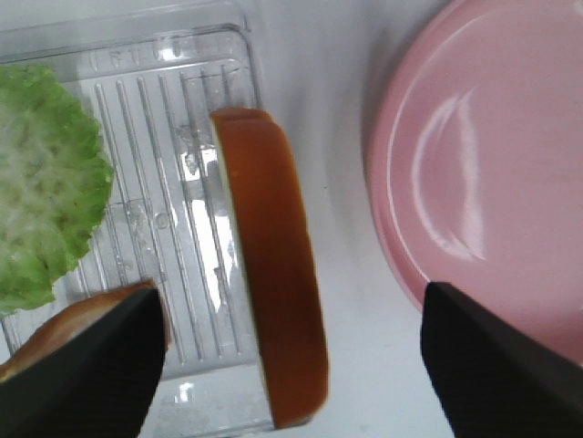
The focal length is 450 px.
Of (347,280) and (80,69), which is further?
(347,280)

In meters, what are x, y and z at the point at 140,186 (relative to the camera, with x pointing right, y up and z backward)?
(-0.081, 0.007, -0.246)

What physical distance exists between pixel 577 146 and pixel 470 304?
19.9 centimetres

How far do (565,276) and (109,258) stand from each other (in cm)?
26.2

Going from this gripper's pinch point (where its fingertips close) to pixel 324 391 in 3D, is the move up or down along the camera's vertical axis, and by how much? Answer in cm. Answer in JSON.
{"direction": "down", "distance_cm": 2.3}

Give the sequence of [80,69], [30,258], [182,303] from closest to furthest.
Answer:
[30,258], [80,69], [182,303]

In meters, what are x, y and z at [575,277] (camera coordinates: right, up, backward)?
(0.167, -0.046, -0.266)

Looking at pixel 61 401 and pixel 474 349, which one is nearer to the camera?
pixel 61 401

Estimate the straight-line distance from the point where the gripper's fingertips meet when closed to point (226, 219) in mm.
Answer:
137

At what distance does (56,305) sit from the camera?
0.25 metres

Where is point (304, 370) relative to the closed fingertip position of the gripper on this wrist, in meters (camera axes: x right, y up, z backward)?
(0.004, -0.015, -0.002)

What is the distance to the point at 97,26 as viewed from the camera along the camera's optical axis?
0.23m

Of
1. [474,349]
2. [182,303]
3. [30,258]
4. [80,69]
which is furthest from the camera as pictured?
[182,303]

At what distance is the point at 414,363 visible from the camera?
273 mm

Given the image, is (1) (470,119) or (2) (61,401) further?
(1) (470,119)

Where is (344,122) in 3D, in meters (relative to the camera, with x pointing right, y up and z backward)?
(0.030, 0.042, -0.249)

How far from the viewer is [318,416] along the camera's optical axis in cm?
27.4

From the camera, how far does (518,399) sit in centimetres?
7.6

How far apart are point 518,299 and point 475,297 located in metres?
0.03

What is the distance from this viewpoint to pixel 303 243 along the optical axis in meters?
0.12

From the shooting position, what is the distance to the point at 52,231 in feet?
0.71

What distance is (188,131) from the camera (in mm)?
243

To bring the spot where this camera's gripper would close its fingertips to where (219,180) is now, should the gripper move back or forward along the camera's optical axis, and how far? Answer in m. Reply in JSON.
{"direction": "forward", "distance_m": 0.127}

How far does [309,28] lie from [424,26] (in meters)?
0.06

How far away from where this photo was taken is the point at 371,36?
0.796 ft

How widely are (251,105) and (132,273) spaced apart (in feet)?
0.38

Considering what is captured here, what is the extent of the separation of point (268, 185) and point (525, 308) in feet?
0.71
